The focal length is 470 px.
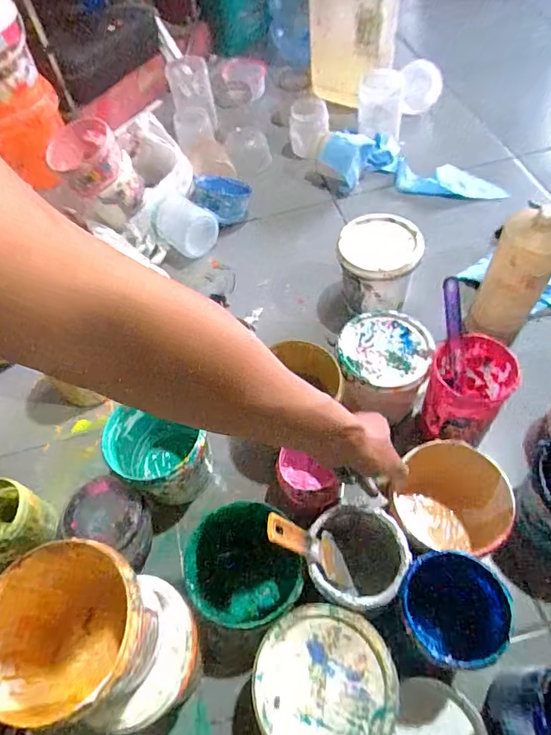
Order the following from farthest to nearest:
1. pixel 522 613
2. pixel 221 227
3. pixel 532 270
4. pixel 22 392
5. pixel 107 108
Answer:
pixel 107 108
pixel 221 227
pixel 22 392
pixel 532 270
pixel 522 613

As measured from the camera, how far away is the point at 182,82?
1.20 m

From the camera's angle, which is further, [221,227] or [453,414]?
[221,227]

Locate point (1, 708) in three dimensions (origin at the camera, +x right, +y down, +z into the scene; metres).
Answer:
(-0.201, 0.250, 0.348)

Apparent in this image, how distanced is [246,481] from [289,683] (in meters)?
0.30

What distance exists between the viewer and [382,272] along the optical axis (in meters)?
0.69

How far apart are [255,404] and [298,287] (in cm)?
64.8

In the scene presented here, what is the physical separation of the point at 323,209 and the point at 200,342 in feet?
2.47

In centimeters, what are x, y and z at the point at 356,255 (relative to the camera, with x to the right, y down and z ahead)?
(12.2, -17.0, 71.5)

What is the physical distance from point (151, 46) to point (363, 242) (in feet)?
2.95

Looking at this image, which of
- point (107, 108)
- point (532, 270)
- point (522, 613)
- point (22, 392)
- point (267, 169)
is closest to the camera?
point (522, 613)

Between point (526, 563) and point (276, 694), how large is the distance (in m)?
0.33

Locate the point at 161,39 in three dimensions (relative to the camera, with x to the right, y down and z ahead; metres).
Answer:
(-0.293, -0.845, 1.219)

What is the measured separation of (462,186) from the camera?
997 mm

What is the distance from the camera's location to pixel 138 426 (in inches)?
25.91

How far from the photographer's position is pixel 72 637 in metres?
0.45

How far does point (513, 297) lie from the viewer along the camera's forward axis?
655mm

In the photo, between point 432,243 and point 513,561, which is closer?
point 513,561

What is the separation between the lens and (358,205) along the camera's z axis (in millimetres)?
990

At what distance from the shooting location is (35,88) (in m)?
0.99

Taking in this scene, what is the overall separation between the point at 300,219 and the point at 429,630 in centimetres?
76.2

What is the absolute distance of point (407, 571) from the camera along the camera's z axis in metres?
0.45

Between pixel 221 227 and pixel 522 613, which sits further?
pixel 221 227
